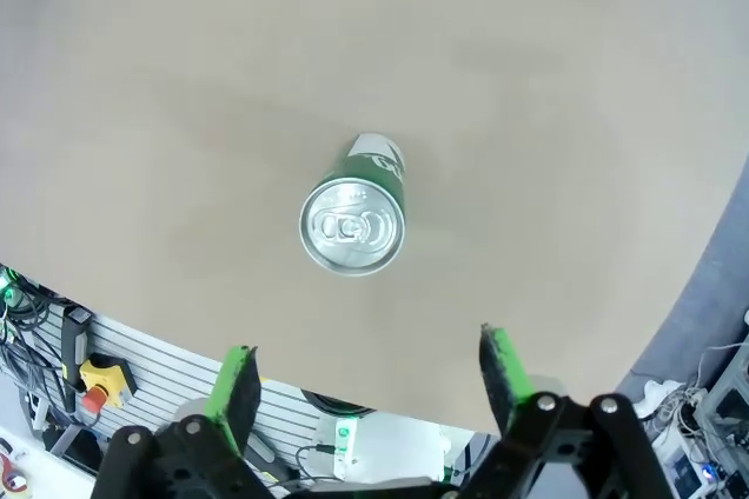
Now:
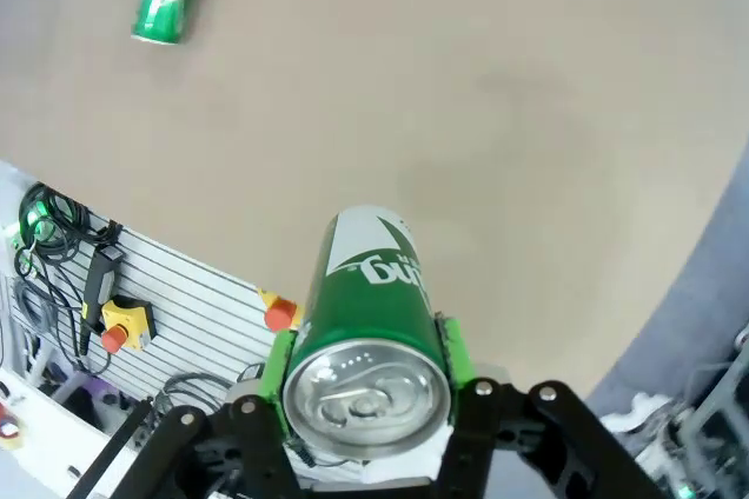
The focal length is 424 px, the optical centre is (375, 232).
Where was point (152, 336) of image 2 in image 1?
[133, 391]
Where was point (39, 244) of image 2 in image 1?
[10, 310]
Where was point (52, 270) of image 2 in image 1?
[27, 333]
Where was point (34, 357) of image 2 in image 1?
[35, 403]
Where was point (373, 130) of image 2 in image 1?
[302, 191]
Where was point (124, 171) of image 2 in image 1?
[63, 249]
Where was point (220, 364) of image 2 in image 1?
hidden
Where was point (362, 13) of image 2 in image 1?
[271, 56]
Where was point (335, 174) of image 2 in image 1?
[268, 243]
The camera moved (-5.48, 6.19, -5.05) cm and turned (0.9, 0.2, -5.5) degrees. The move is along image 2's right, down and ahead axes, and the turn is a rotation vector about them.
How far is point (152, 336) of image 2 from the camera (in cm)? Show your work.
Match in image 1: (133, 391)
Lens distortion: too large to triangulate
Depth by eye ≈ 66.7 cm
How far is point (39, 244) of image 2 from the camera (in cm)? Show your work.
Match in image 1: (10, 310)
Lens distortion: too large to triangulate
Depth by eye ≈ 57.6 cm
